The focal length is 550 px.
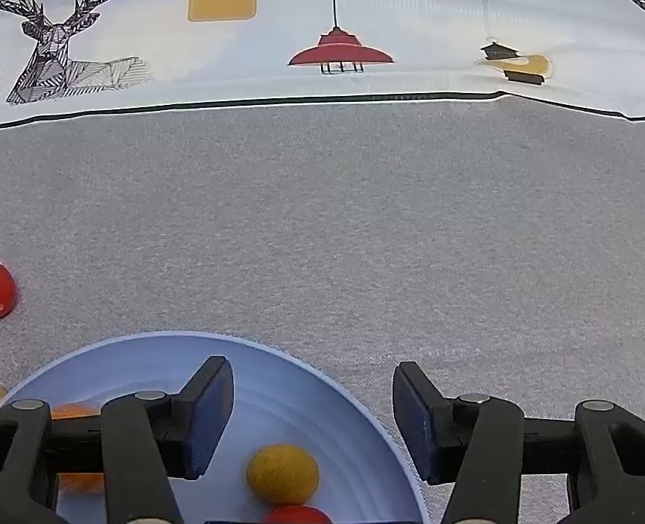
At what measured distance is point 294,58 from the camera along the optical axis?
0.428 m

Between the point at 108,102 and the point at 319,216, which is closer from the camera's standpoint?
the point at 319,216

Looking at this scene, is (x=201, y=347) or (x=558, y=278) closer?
(x=201, y=347)

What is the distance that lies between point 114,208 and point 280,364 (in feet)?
0.528

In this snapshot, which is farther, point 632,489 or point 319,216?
point 319,216

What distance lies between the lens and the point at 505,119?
15.07 inches

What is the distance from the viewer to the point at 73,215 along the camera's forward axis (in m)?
0.322

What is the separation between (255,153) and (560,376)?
9.04 inches

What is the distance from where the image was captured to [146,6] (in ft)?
1.490

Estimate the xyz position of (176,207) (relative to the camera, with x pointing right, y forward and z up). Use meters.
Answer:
(-0.088, 0.328, 0.033)

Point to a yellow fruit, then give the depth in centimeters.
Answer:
(283, 473), 21.1 centimeters

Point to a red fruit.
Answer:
(296, 515)

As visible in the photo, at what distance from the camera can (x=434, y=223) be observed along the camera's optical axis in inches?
12.70

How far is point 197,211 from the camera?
0.326 m

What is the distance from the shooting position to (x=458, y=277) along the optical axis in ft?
0.982

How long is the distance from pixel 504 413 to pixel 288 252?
8.82 inches

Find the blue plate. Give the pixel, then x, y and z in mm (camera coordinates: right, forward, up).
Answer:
(359,416), at (15, 223, -63)

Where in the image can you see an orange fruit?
[73, 479]

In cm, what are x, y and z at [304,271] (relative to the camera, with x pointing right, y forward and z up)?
(-1.0, 30.1, -0.5)

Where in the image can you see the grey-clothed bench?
(541,263)

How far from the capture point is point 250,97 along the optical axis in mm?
396

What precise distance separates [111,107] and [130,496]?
1.239ft
